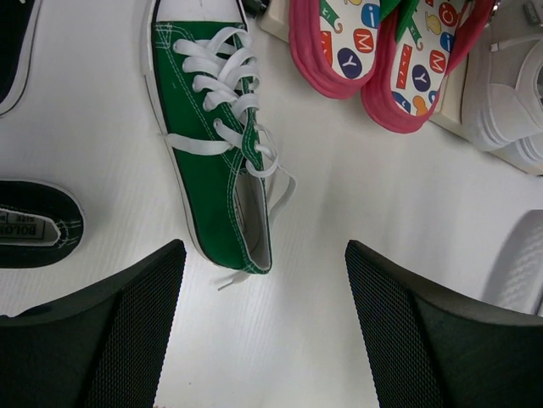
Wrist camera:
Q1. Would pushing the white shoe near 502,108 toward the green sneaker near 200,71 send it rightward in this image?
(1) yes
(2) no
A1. 2

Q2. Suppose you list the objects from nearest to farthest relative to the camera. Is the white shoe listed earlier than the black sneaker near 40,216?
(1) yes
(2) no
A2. 2

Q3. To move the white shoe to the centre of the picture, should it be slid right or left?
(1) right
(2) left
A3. 2

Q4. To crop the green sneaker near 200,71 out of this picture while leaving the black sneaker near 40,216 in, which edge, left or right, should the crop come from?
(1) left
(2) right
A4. 2

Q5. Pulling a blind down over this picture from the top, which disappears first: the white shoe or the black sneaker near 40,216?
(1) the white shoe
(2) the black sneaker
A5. 1

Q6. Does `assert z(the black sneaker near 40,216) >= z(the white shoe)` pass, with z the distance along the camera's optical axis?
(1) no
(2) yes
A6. 1

